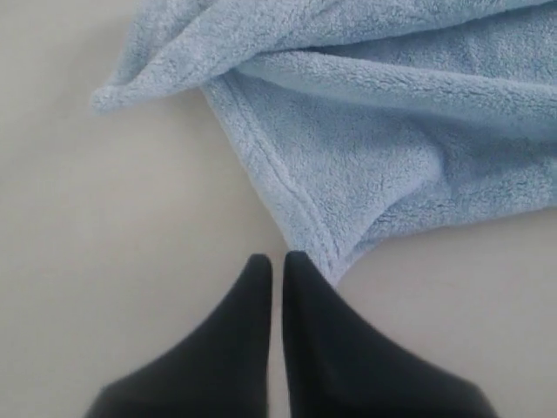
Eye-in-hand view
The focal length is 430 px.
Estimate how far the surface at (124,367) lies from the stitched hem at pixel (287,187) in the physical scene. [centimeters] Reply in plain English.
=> About 16 cm apart.
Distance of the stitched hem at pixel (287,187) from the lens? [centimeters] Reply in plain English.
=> Roughly 26 cm.
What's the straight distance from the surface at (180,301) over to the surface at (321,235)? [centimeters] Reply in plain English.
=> Around 11 cm, point to point.
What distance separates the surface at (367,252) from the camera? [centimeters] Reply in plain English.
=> 25 cm.
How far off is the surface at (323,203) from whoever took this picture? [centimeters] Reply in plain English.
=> Roughly 25 cm from the viewpoint.
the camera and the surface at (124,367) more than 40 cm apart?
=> no
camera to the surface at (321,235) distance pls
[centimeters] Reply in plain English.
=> 23 cm, roughly.
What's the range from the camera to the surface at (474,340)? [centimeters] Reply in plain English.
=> 24 cm from the camera.
